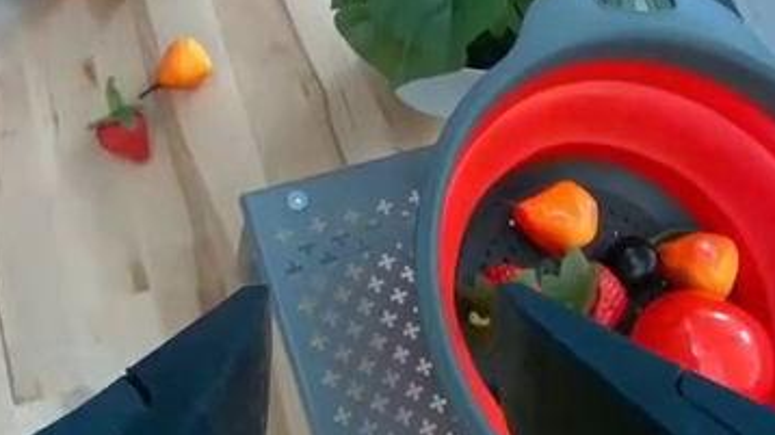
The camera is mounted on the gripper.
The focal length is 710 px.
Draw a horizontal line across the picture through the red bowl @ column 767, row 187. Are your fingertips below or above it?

In the picture, the fingertips are below the red bowl @ column 767, row 187.

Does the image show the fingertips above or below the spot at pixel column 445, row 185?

In the image, the fingertips are below the spot at pixel column 445, row 185.

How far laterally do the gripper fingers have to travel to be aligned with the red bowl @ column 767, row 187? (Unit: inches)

The lateral move that lines the hand up with the red bowl @ column 767, row 187 is 6.9 inches to the right.

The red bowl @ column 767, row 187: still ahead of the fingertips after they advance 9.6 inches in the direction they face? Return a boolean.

False

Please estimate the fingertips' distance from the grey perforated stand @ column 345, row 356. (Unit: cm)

The grey perforated stand @ column 345, row 356 lies roughly 19.3 centimetres from the fingertips.

